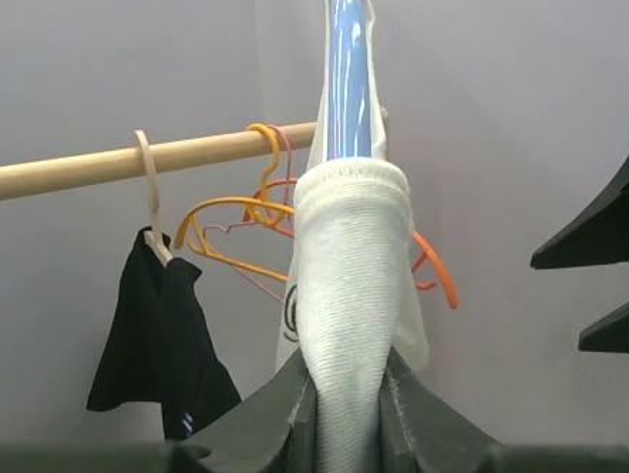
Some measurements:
what depth is the spot at 431,14 at
Answer in centimetres. Use a full sentence.
From the look of it, the spot at 431,14 is 79.3 cm from the camera.
distance from camera to the spot at 171,184 (centimetres)? Use a full sentence.
The distance from the camera to the spot at 171,184 comes out to 90.3 cm.
Let me know the depth of the spot at 568,365. Answer in centimetres. Use a full sentence.
The camera sees the spot at 568,365 at a depth of 81.4 cm.
How far away does the spot at 481,123 sit from the point where this was shot (centimetres)? Use a full sentence.
The depth at the spot at 481,123 is 79.1 cm.
From the camera, how far is the spot at 534,349 (centimetres)? Use a full sentence.
The camera is separated from the spot at 534,349 by 84.3 cm.
What is the true 3D distance from the spot at 584,151 to the spot at 534,349 (centimetres)? Use a full sentence.
The Euclidean distance from the spot at 584,151 to the spot at 534,349 measures 31.5 cm.
The spot at 584,151 is how far from the camera (centimetres)? Use a full sentence.
In camera coordinates, the spot at 584,151 has a depth of 71.6 cm.
